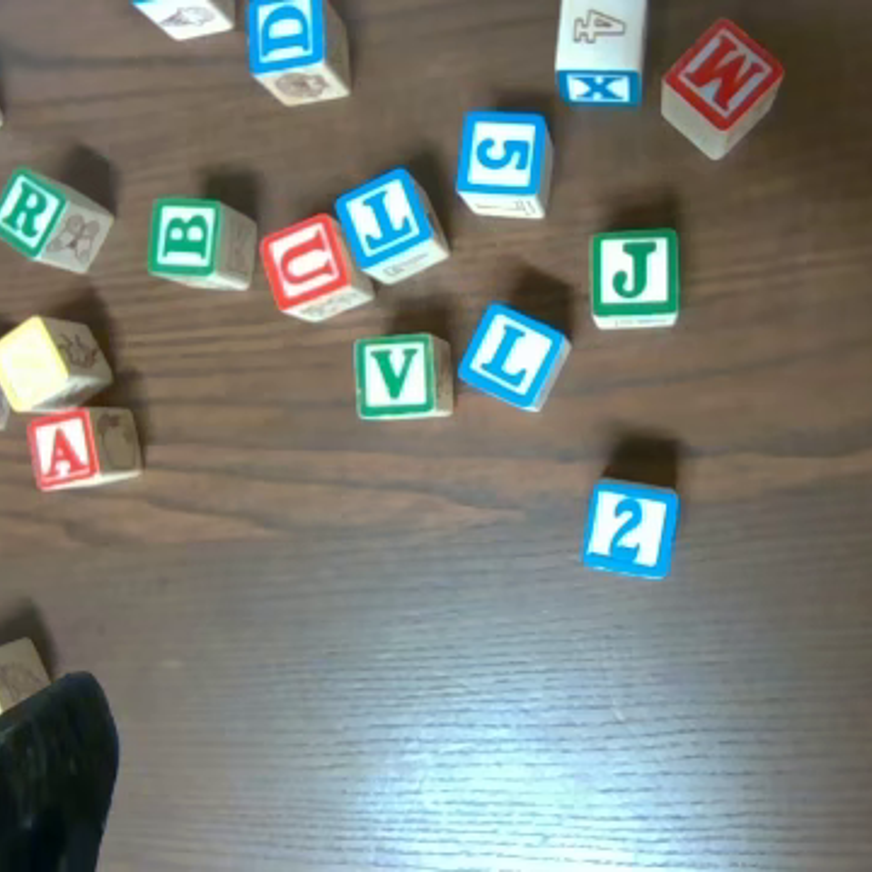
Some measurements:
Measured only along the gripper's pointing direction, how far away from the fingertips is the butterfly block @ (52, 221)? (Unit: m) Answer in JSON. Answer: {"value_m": 0.253}
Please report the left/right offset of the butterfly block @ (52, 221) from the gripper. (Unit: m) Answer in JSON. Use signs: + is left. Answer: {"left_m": 0.181}
